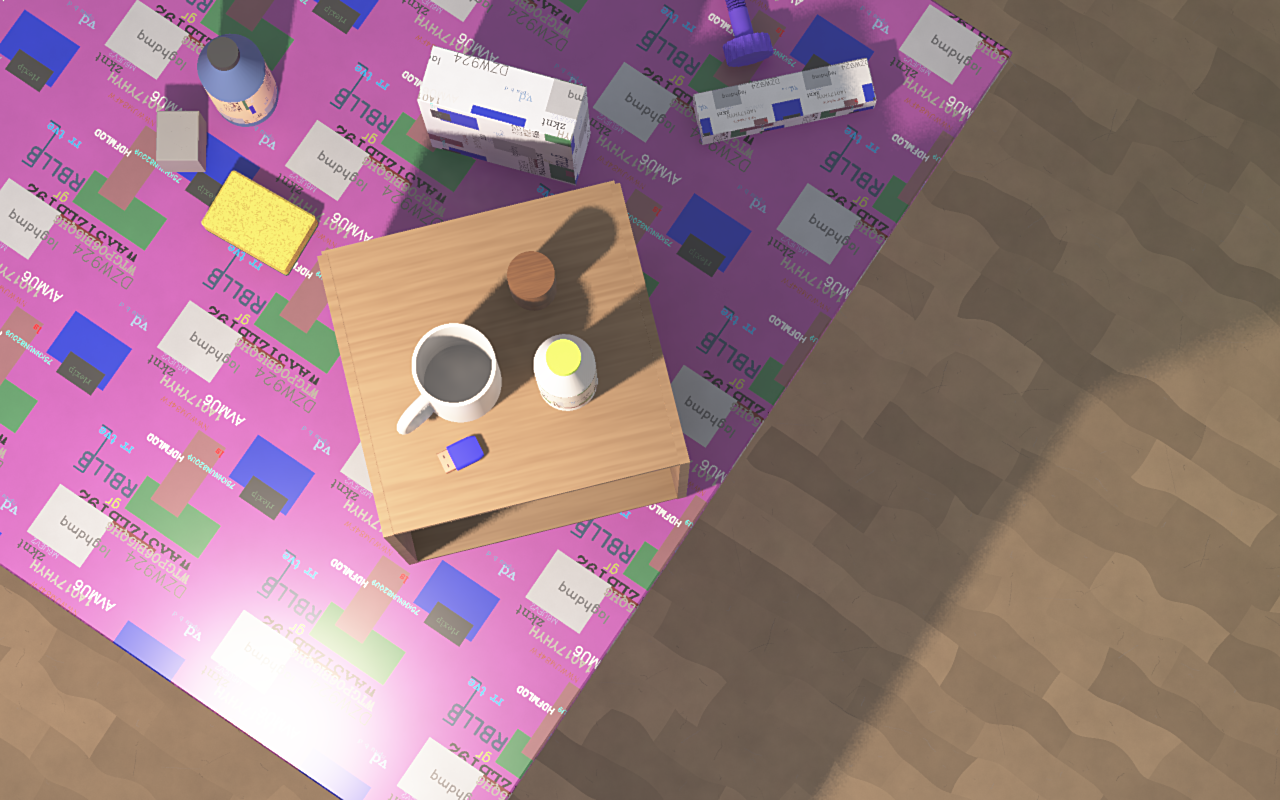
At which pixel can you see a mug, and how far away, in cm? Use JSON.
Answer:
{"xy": [452, 377], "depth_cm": 275.7}

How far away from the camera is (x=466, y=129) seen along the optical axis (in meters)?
2.96

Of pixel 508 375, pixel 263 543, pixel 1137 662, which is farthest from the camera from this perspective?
pixel 1137 662

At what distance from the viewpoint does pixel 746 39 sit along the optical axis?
305.8 centimetres

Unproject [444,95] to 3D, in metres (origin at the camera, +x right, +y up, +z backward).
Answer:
(-0.183, 0.286, -2.891)

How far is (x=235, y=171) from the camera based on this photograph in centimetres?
305.5

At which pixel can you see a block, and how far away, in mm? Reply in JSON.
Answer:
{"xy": [181, 141], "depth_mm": 3037}

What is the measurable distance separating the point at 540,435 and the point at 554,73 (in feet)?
1.65

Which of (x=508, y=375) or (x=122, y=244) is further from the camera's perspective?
(x=122, y=244)

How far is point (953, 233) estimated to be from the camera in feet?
12.55

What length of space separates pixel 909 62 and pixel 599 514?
0.55 meters

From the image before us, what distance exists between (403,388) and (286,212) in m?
0.36

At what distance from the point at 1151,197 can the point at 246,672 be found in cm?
140.4

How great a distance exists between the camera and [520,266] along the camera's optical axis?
2706 mm

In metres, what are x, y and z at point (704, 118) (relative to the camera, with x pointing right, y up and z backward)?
(0.064, 0.279, -3.056)

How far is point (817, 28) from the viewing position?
3107 millimetres

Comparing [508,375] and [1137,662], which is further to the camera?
[1137,662]

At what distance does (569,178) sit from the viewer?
3.06 meters

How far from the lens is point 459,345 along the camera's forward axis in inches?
108.68
